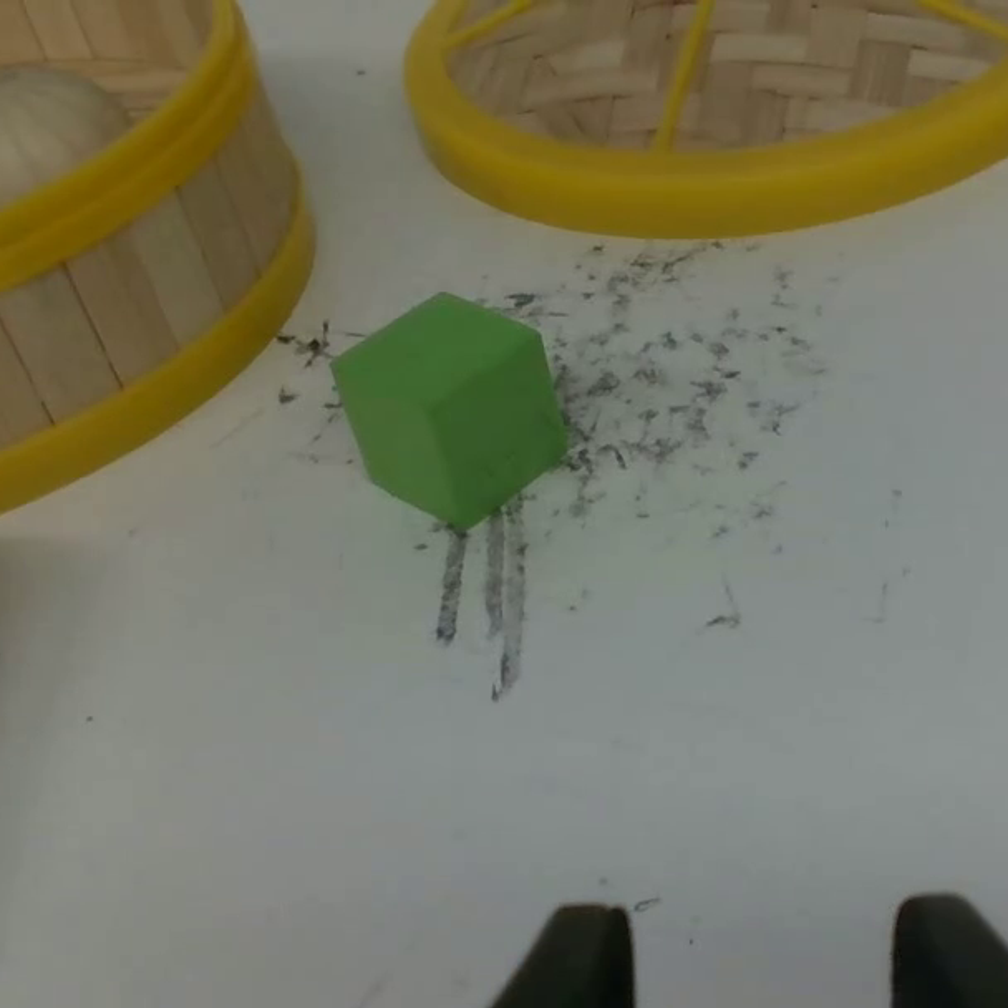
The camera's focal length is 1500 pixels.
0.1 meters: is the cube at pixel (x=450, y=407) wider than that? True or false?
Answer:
false
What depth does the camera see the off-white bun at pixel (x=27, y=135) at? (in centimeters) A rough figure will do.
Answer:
It's roughly 37 centimeters from the lens.
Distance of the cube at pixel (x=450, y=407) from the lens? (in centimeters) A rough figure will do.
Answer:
About 31 centimeters from the camera.
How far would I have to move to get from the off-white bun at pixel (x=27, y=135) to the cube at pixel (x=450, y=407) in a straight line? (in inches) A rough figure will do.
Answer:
Roughly 6 inches.
